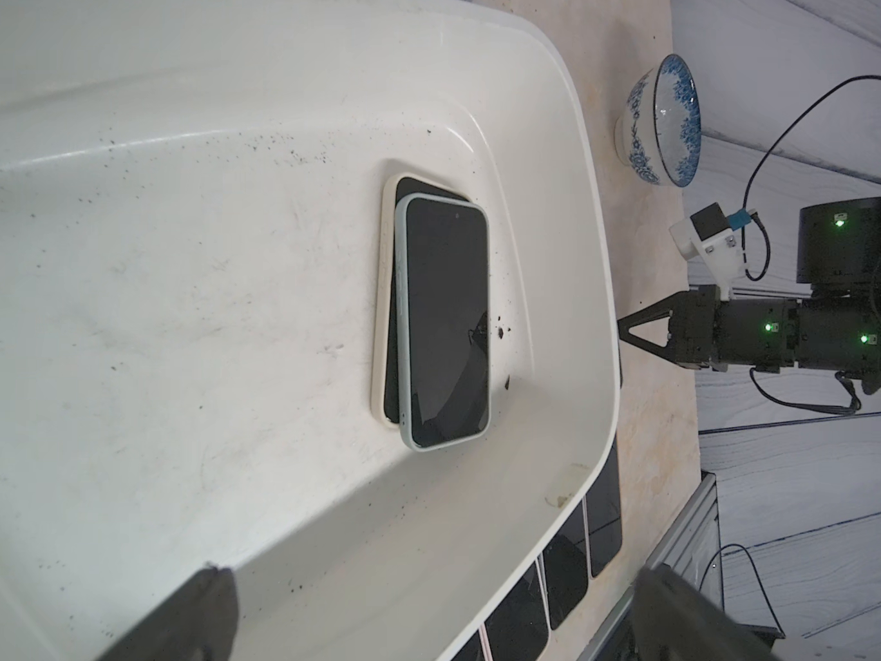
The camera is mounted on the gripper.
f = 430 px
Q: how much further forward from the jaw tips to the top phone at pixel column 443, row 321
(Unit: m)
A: 0.19 m
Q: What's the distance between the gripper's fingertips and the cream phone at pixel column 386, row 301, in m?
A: 0.18 m
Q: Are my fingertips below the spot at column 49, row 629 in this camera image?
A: no
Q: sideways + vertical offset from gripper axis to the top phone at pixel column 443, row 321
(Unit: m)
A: 0.02 m right, 0.03 m down
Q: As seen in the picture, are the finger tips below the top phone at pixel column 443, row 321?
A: yes
